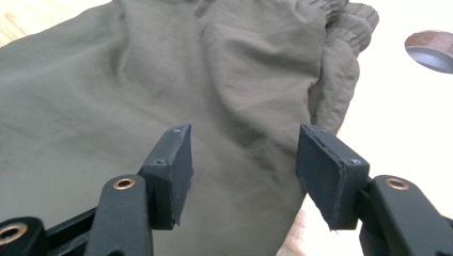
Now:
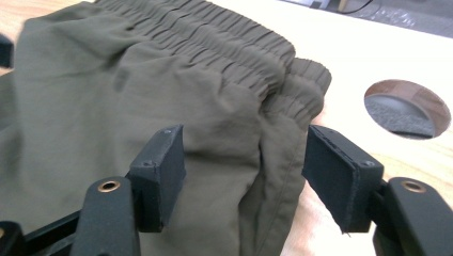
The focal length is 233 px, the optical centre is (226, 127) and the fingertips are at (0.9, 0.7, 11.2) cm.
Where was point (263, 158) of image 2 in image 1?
[323, 68]
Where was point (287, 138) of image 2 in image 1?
[344, 54]
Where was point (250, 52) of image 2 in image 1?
out of view
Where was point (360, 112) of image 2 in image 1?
[400, 54]
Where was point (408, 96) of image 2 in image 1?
[444, 48]
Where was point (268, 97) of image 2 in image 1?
[328, 25]
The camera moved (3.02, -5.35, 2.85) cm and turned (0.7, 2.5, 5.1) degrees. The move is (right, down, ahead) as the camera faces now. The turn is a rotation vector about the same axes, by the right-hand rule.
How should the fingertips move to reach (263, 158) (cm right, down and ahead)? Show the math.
Same point in image 1: (323, 68)
Lens distortion: small
With the camera's turn undone = (323, 68) rotated by (-0.7, -2.5, -5.1) degrees = (306, 64)
Disparity in y = 64 - 158 = -94 px
Pixels from centre = 64 - 127 = -63 px
Depth = (focal length * move down - pixels from centre * move ahead) / disparity = (233 * (-5.35) - (-63) * 2.85) / (-94) = (-1246.55 - (-179.55)) / (-94) = -1067 / (-94) = 11.4 cm
Right of the camera = (x - centre x) * depth / focal length = (263 - 226) * 11.4 / 233 = 1.8 cm
Down from the camera = (y - centre y) * depth / focal length = (158 - 127) * 11.4 / 233 = 1.5 cm
Offset = (right, down, depth) - fingertips = (1.8, 1.5, 11.4) - (0.9, 0.7, 11.2) = (0.9, 0.8, 0.2) cm
Would closing now pinch that exact spot? yes
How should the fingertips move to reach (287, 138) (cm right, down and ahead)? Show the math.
Same point in image 1: (344, 54)
Lens distortion: small
With the camera's turn undone = (344, 54) rotated by (-0.7, -2.5, -5.1) degrees = (324, 49)
Disparity in y = 49 - 138 = -89 px
Pixels from centre = 49 - 127 = -78 px
Depth = (focal length * move down - pixels from centre * move ahead) / disparity = (233 * (-5.35) - (-78) * 2.85) / (-89) = (-1246.55 - (-222.3)) / (-89) = -1024.25 / (-89) = 11.5 cm
Right of the camera = (x - centre x) * depth / focal length = (287 - 226) * 11.5 / 233 = 3.0 cm
Down from the camera = (y - centre y) * depth / focal length = (138 - 127) * 11.5 / 233 = 0.5 cm
Offset = (right, down, depth) - fingertips = (3.0, 0.5, 11.5) - (0.9, 0.7, 11.2) = (2.1, -0.2, 0.3) cm
Would closing now pinch that exact spot? maybe
